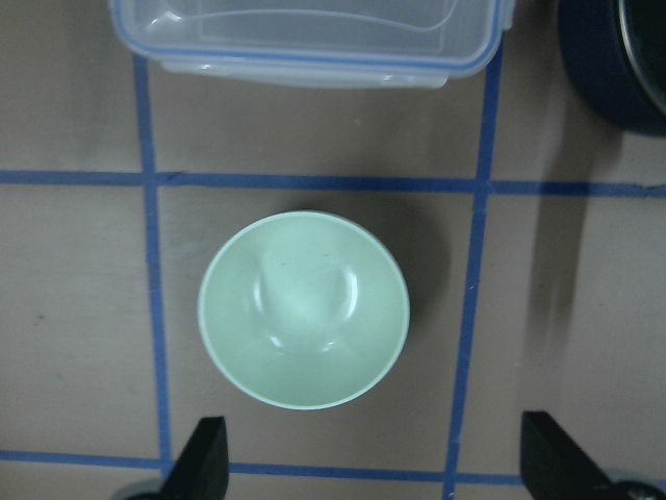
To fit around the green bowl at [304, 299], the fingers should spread 13.6 centimetres.
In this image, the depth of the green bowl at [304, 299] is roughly 35.6 centimetres.
